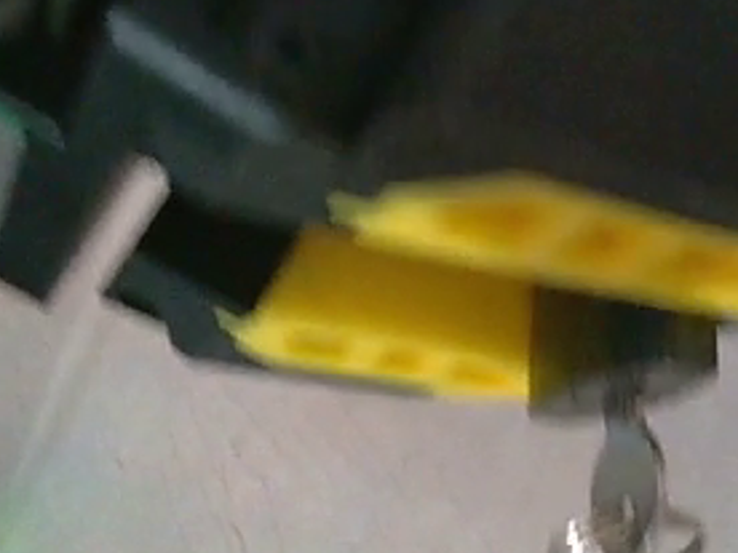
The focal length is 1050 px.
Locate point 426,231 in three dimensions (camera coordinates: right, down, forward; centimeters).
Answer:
(0.6, -0.4, 9.9)

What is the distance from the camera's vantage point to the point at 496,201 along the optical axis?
92mm

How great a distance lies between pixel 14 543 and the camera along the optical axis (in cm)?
37.6

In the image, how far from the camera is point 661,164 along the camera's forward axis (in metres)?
0.09

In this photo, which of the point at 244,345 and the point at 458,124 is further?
the point at 244,345

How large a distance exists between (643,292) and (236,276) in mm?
47

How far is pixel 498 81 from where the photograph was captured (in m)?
0.08

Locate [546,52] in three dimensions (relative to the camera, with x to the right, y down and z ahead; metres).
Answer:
(0.015, -0.019, 0.086)

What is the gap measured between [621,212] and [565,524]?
0.19m

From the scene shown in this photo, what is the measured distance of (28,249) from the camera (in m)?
0.12

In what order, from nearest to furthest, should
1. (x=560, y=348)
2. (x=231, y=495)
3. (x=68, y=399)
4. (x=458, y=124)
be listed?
(x=458, y=124) < (x=560, y=348) < (x=231, y=495) < (x=68, y=399)

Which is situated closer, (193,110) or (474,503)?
(193,110)

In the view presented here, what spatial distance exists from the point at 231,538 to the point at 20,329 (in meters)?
0.15

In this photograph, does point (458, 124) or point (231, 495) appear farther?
point (231, 495)

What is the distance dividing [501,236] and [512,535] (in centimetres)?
19.1

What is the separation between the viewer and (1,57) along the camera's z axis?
0.10 meters

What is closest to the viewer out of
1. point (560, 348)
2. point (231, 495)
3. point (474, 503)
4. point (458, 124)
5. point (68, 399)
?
point (458, 124)

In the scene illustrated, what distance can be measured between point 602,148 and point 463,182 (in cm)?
1.2

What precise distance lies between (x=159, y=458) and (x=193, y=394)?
0.02 m

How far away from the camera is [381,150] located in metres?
0.09

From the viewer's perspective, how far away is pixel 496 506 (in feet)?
0.92

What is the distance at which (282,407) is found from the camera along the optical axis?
13.24 inches

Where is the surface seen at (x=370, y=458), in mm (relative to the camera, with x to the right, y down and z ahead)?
(1, 53, 310)
